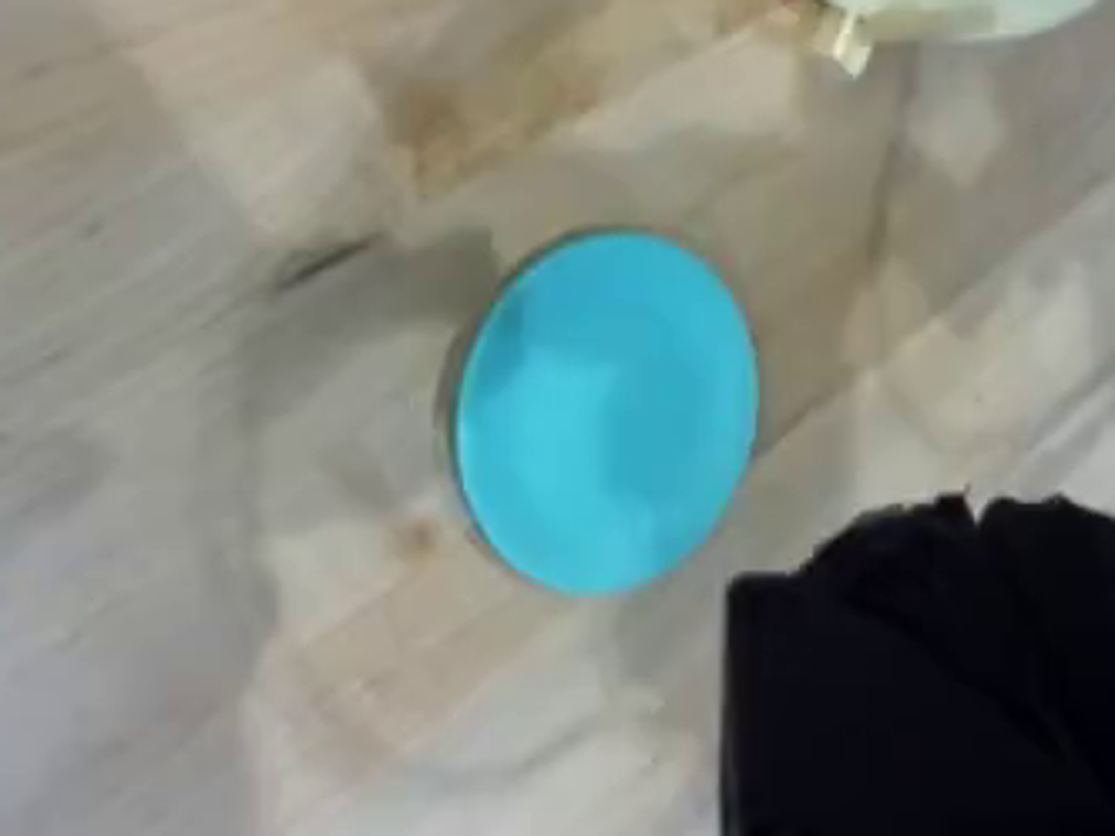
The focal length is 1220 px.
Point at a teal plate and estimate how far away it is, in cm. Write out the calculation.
Position in the image: (606, 401)
Opposite edges: (604, 233), (604, 592)
Apparent size = 592 - 233 = 359 px
Physical size ≈ 11.5 cm
Distance = focal length · physical size / apparent size = 1220 · 11.5 / 359 = 39.1 cm
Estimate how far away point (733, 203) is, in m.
0.411
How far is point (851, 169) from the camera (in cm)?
44.4
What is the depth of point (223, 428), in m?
0.317
